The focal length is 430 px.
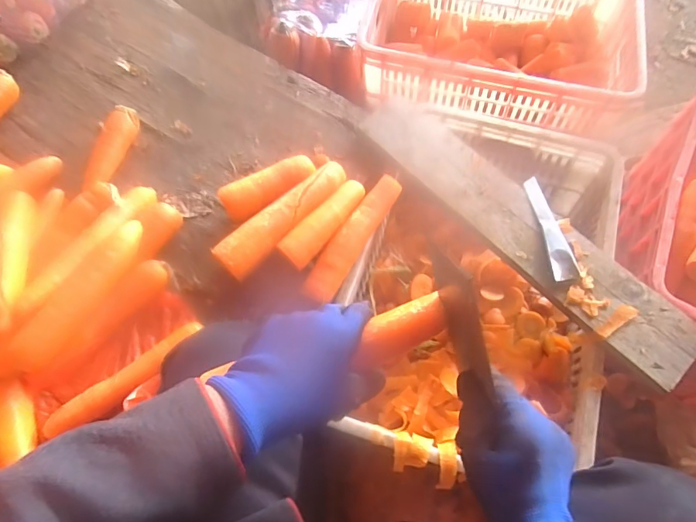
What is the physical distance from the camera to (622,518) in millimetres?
348

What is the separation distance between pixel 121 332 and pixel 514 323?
52.2 centimetres

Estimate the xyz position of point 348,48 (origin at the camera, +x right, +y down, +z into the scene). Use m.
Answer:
(0.004, -0.419, 0.860)

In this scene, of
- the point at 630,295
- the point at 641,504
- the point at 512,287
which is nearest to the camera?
the point at 641,504

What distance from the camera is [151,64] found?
0.79 metres

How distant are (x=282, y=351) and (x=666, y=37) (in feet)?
4.51

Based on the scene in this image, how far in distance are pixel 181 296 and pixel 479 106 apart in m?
0.61

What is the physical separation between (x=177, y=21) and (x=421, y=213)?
573 millimetres

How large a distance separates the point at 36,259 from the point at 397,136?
51.1cm

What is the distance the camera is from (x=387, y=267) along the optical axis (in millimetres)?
695

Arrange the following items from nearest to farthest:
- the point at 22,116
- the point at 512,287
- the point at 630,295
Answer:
the point at 630,295 → the point at 512,287 → the point at 22,116

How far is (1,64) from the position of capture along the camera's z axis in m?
0.78

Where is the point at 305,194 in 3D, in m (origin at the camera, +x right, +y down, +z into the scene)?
(-0.056, -0.091, 0.600)

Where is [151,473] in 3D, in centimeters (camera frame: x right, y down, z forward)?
(-11.4, 12.5, 26.8)

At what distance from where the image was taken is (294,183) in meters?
0.62

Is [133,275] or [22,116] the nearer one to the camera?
[133,275]

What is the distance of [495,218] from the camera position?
1.937ft

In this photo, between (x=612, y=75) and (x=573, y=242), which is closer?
(x=573, y=242)

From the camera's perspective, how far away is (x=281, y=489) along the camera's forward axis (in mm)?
451

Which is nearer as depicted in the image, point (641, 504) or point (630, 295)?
point (641, 504)

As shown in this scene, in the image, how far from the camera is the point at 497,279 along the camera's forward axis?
65.1 centimetres

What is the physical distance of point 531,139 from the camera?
0.69 meters

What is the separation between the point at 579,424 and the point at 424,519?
29.3cm
